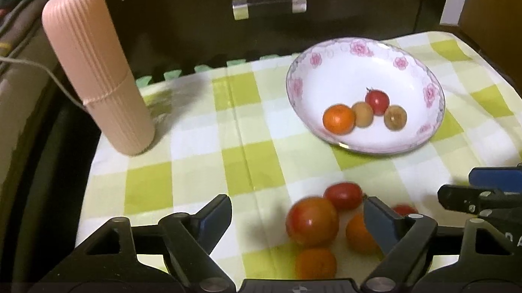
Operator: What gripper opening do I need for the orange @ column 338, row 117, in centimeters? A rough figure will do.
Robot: 3 cm.
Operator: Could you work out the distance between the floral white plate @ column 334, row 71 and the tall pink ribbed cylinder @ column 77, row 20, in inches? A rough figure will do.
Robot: 11 in.
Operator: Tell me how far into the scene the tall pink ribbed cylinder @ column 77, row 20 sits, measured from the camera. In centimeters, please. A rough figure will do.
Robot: 15 cm.
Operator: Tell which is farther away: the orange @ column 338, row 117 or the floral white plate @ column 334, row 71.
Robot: The floral white plate.
